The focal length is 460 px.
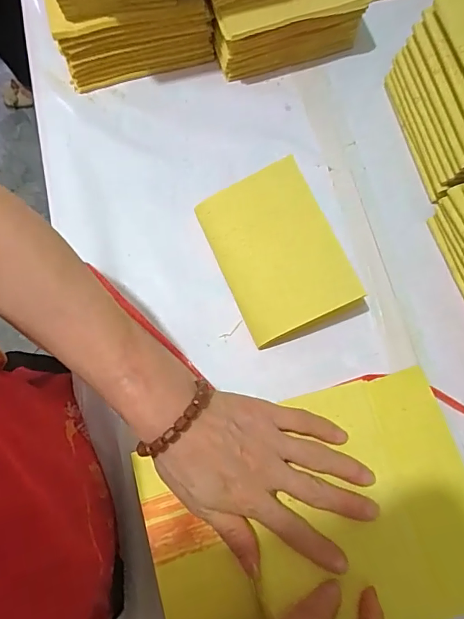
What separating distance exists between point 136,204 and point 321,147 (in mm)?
214

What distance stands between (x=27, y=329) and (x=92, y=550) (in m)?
0.14

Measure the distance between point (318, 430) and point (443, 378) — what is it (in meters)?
0.18

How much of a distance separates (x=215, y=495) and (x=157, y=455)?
0.04m

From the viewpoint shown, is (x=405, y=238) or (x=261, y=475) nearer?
(x=261, y=475)

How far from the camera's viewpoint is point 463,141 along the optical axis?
43.4 centimetres

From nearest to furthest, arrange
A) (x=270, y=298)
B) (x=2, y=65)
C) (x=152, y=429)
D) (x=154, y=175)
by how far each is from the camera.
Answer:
(x=152, y=429) → (x=270, y=298) → (x=154, y=175) → (x=2, y=65)

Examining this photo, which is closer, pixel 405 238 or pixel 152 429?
pixel 152 429

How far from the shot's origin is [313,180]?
0.51 m

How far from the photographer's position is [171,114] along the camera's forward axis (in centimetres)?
52.9

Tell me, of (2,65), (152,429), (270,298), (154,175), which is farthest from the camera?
(2,65)

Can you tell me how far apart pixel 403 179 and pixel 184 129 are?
9.81 inches

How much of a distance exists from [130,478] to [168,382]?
160mm

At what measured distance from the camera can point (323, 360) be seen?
1.457ft

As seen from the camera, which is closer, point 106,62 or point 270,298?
point 270,298

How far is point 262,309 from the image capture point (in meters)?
0.45

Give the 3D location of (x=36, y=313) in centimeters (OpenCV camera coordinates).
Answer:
(-12.0, 0.2, 28.4)

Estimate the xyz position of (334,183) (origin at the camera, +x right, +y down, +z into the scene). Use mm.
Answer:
(112, -138, 505)

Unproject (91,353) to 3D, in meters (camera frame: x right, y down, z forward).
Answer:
(-0.087, 0.027, 0.287)

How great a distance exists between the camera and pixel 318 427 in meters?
0.32

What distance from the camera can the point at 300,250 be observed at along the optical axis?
1.451ft

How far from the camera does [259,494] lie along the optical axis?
29.6 centimetres

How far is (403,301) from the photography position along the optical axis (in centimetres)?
46.4
